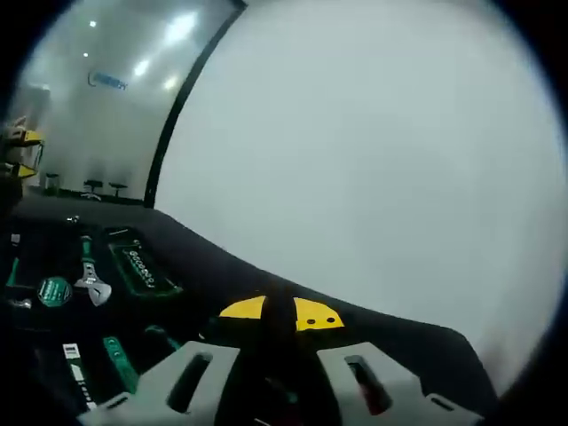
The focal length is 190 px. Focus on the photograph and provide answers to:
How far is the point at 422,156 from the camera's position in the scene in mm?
290

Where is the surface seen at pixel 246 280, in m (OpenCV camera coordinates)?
(-0.066, 0.125, 0.328)

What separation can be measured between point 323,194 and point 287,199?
84 mm

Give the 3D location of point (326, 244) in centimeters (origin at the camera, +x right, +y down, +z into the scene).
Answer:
(9.2, 6.7, 38.1)

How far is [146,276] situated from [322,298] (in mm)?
314

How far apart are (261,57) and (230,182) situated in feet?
1.64

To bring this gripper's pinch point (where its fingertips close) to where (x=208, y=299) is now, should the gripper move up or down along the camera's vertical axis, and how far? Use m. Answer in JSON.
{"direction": "down", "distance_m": 0.057}

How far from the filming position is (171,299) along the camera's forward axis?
0.18 m

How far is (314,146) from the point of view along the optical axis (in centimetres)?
40.6

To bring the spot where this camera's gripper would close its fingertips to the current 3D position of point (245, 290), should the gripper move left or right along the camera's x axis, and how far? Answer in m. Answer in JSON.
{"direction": "left", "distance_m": 0.071}

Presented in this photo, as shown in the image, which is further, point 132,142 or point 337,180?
point 132,142

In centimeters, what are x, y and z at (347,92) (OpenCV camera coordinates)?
(16.0, -29.3, 37.2)

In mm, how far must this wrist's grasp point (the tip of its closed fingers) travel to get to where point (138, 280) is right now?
206

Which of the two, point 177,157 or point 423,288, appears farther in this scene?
point 177,157

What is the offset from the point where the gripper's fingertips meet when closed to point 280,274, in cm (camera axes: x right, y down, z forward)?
(-1.4, 9.1, 29.8)

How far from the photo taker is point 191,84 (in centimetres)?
73.4

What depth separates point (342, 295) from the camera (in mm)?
353

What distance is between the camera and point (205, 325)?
0.16 meters

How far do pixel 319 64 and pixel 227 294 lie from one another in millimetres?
601

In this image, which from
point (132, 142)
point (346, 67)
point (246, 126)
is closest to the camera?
point (346, 67)

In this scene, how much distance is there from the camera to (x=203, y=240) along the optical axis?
512mm

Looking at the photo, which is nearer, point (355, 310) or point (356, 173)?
point (355, 310)

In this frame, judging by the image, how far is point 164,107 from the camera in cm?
69.8

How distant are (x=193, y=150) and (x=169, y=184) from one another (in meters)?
0.21

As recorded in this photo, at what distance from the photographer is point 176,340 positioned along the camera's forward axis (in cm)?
11.9

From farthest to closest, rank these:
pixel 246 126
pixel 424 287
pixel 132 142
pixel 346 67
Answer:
pixel 132 142 > pixel 246 126 > pixel 346 67 > pixel 424 287

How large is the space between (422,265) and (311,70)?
56.3 centimetres
